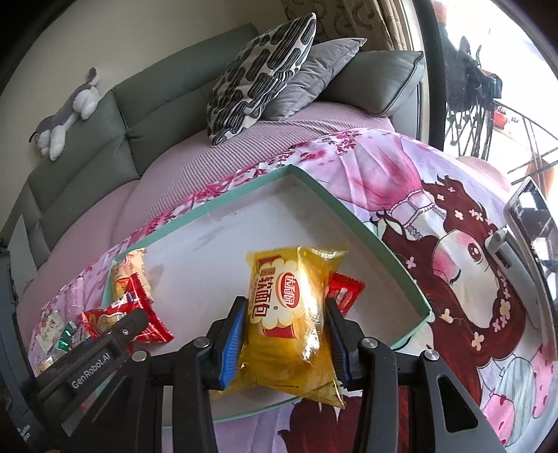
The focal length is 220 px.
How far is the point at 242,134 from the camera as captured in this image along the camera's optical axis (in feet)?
1.490

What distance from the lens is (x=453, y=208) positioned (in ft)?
0.575

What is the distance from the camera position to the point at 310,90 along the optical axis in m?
0.450

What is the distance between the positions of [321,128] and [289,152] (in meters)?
0.146

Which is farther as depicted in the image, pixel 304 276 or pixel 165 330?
pixel 165 330

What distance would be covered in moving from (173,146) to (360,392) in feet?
3.115

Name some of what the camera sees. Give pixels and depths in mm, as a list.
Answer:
- yellow bread bag [286,313]: 95 mm
- pink picture cloth [436,208]: 181 mm
- small red candy [343,290]: 132 mm

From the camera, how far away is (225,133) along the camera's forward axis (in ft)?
1.479

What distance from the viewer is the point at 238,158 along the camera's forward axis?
1.292 ft

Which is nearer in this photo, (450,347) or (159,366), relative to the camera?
(159,366)

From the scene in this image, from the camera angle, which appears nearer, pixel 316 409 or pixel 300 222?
pixel 316 409

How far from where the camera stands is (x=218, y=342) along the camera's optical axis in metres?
0.078

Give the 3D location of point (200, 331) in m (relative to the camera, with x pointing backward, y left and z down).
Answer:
(-0.168, 0.073, 0.075)

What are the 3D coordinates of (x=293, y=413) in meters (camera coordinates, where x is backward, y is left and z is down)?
(-0.109, -0.007, 0.109)

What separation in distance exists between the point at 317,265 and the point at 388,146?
28.6 cm

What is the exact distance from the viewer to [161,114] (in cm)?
68.6

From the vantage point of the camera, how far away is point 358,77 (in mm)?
421

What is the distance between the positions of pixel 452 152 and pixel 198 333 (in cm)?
153.6
